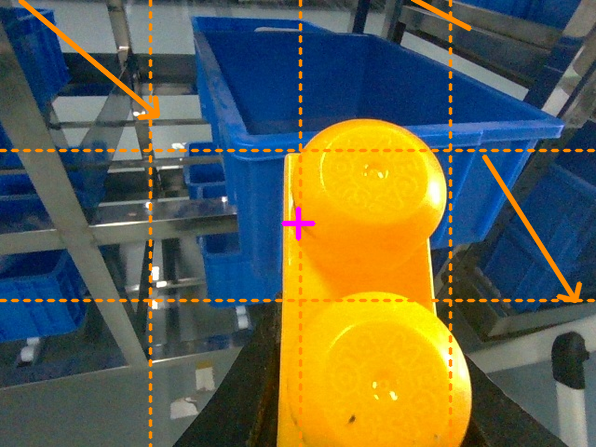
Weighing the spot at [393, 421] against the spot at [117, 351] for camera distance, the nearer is the spot at [393, 421].
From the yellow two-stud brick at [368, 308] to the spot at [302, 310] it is 1.4 cm.
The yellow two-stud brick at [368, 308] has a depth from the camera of 6.2 cm.
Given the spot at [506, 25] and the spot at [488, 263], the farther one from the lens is the spot at [488, 263].
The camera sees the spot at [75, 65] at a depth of 103.1 cm.
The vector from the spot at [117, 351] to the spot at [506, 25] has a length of 106.0 cm.
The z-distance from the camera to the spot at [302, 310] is 7.0 cm.
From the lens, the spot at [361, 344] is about 6.1 cm away.
